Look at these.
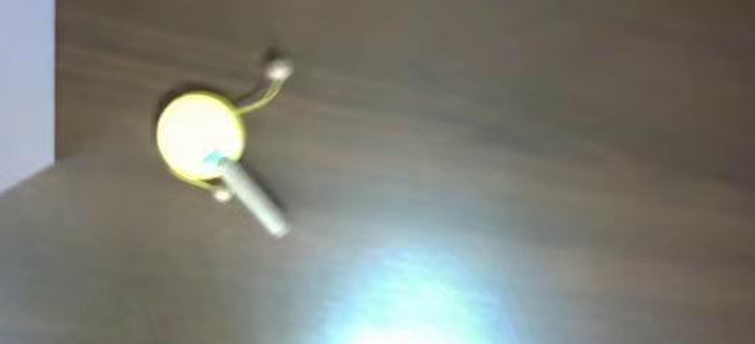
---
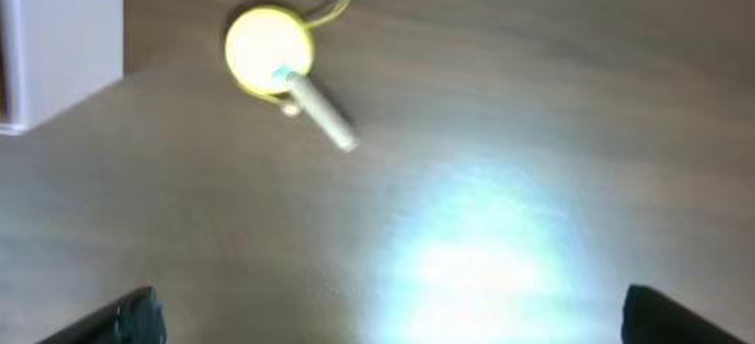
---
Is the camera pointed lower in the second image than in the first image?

yes

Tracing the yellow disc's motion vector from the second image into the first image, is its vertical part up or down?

down

